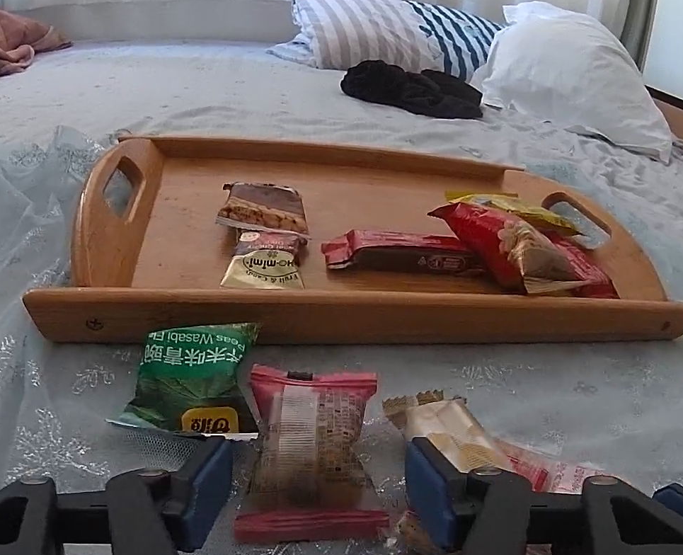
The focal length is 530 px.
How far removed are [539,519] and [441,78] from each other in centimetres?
92.7

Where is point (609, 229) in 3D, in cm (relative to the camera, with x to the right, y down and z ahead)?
(20.0, -3.9, 36.0)

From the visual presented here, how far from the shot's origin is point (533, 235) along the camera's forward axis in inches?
11.00

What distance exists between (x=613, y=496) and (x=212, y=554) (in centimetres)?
10.9

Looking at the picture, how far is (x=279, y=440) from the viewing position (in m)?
0.146

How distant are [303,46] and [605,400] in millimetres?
1243

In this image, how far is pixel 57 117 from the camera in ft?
1.819

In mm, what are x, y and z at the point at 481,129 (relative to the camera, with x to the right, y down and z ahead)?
(213, -227, 767)

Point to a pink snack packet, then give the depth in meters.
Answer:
(312,439), 0.146 meters

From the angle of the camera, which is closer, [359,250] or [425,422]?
[425,422]

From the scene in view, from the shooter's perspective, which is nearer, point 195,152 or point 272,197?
point 272,197

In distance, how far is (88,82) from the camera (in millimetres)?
786

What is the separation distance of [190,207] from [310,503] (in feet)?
0.797

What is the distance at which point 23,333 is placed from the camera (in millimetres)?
203

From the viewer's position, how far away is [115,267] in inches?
9.51

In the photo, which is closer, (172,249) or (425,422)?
(425,422)

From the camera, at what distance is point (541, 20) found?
1113mm

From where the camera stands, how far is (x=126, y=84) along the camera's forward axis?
0.779 meters
